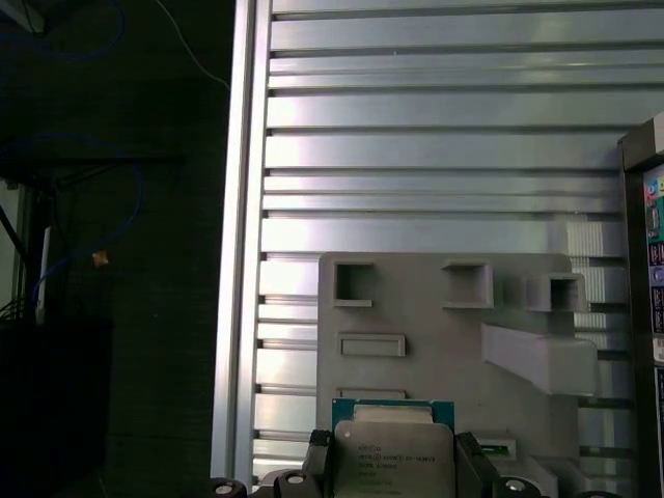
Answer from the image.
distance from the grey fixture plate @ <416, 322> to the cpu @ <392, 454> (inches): 9.0
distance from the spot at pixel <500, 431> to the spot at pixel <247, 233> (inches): 10.9
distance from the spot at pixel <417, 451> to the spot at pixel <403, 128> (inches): 12.2
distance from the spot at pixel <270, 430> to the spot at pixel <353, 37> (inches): 14.6
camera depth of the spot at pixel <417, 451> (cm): 12.9
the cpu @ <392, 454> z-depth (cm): 13.0
